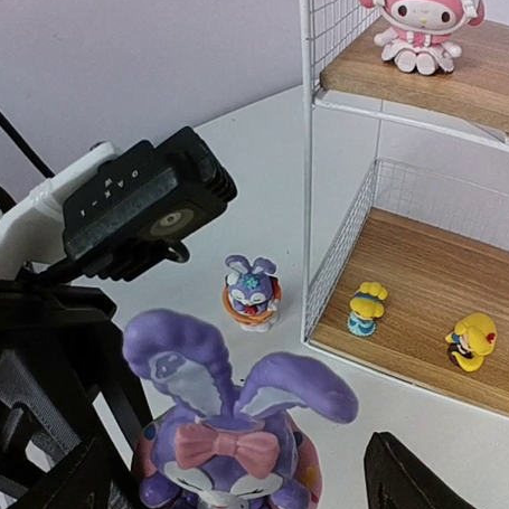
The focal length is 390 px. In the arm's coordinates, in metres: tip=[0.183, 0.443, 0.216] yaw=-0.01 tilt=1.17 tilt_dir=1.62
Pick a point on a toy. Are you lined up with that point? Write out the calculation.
Toy: at (226, 455)
Where the gripper would land if lowered vertically: (236, 459)
Error right in the picture: about -0.001 m
Error up in the picture: about -0.002 m
Picture right, in the arm's axes = (cos(yaw), sin(yaw)) = (cos(-0.01), sin(-0.01)) = (1.000, -0.010)
Picture up, in the arm's axes = (-sin(yaw), cos(yaw)) = (0.010, 1.000)
Move = error right * picture right + error up * picture up = -0.001 * (1.000, -0.010) + (-0.002) * (0.010, 1.000) = (-0.001, -0.002) m
Target = tip + move = (0.183, 0.443) + (-0.001, -0.002) = (0.182, 0.441) m
Distance to move = sqrt((-0.001)^2 + (-0.002)^2) = 0.002 m
Lined up (within 0.02 m)? 0.002 < 0.02, so yes
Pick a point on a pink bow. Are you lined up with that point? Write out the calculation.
Pink bow: at (198, 442)
Where the gripper would land if lowered vertically: (236, 459)
Error right in the picture: about -0.007 m
Error up in the picture: about 0.001 m
Picture right, in the arm's axes = (cos(yaw), sin(yaw)) = (cos(-0.01), sin(-0.01)) = (1.000, -0.010)
Picture up, in the arm's axes = (-sin(yaw), cos(yaw)) = (0.010, 1.000)
Move = error right * picture right + error up * picture up = -0.007 * (1.000, -0.010) + 0.001 * (0.010, 1.000) = (-0.007, 0.001) m
Target = tip + move = (0.183, 0.443) + (-0.007, 0.001) = (0.176, 0.444) m
Distance to move = sqrt((-0.007)^2 + 0.001^2) = 0.007 m
Lined up (within 0.02 m)? 0.007 < 0.02, so yes
